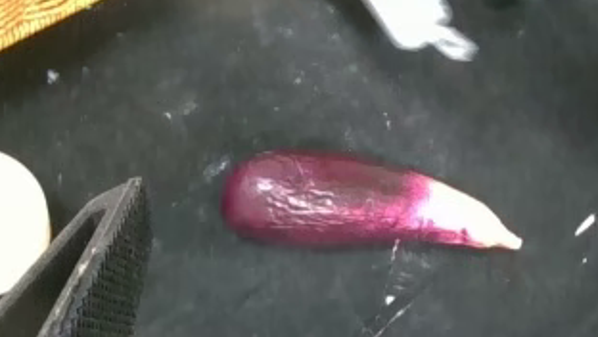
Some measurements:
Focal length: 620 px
depth at the point at (558, 205): 0.380 metres
further back: the point at (595, 98) or the eggplant at (361, 200): the point at (595, 98)
true distance the point at (328, 37) to the eggplant at (361, 200): 0.112 metres
depth of the point at (307, 244): 0.317 metres
lens-to-point at (328, 37) distance: 0.364 metres
